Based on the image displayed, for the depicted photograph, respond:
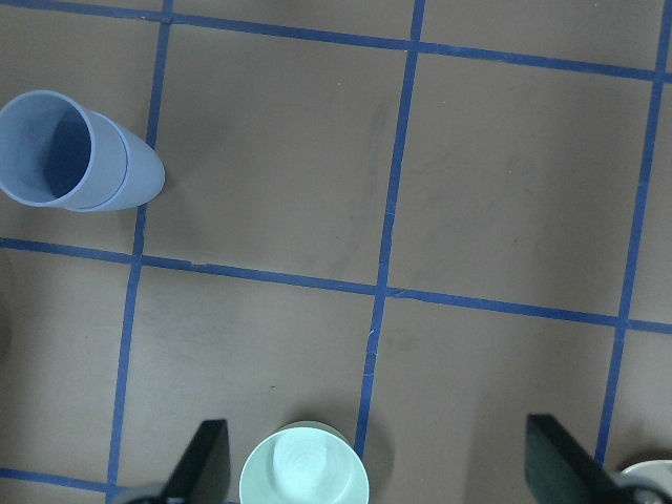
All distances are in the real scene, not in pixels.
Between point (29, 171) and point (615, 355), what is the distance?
54.0 centimetres

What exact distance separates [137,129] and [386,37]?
26.0cm

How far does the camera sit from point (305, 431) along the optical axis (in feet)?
1.588

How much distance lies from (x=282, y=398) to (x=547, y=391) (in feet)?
0.856

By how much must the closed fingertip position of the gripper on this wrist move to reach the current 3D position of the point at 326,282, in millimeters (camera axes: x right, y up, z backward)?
(-24, 27, -321)

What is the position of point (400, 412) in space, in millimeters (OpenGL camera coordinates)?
(62, -159, -485)

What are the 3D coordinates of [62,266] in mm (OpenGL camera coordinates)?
(-277, -14, -490)

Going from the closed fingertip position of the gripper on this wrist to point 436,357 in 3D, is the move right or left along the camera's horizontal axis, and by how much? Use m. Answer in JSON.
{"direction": "right", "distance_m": 0.085}

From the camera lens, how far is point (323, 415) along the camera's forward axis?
48.8 cm

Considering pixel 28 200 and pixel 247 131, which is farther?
pixel 247 131

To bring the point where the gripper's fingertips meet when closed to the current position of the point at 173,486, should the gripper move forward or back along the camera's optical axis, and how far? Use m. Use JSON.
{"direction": "back", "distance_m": 0.049}

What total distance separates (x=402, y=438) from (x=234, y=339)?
194 millimetres

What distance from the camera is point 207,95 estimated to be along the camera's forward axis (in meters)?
0.477

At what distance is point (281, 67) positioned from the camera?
1.552ft

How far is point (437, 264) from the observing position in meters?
0.476

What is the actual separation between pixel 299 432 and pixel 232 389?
0.080 m

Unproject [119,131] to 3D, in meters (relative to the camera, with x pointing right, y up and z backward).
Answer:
(-0.170, 0.093, -0.379)

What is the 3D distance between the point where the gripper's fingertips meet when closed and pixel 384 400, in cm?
33.9

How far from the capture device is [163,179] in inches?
18.60

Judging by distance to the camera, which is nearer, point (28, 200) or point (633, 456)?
point (28, 200)

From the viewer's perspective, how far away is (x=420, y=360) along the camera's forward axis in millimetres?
482

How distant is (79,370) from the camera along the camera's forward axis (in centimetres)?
49.5

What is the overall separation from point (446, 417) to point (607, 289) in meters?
0.200

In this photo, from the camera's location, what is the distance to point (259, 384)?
489 mm

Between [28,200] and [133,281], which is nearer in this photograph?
[28,200]
